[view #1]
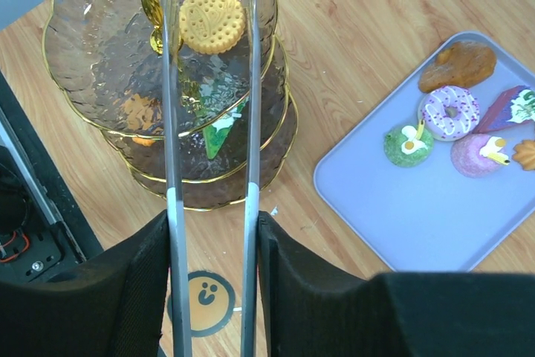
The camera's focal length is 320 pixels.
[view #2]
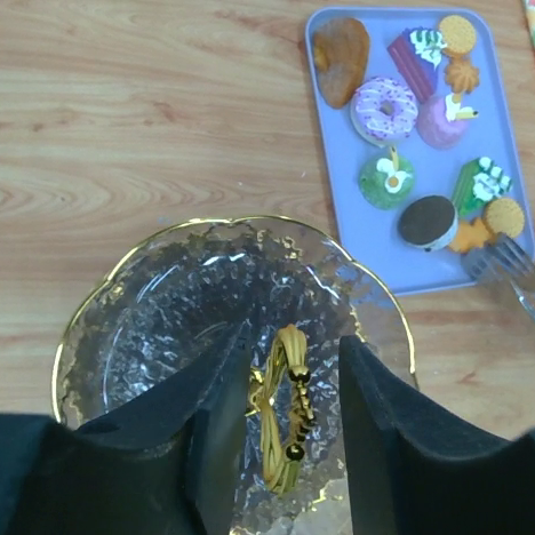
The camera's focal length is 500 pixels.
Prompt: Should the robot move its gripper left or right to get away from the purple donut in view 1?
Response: left

